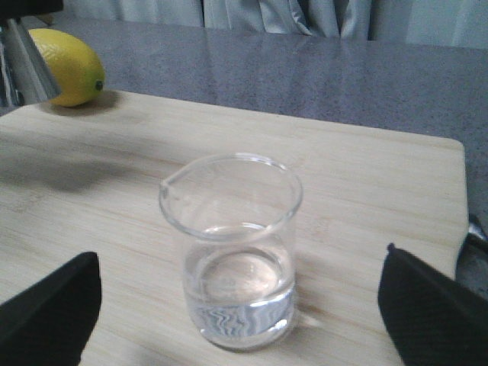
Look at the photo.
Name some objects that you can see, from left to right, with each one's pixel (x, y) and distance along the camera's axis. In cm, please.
1. wooden cutting board: [73, 181], 24.8 cm
2. yellow lemon: [78, 72], 32.1 cm
3. metal utensil: [472, 261], 19.5 cm

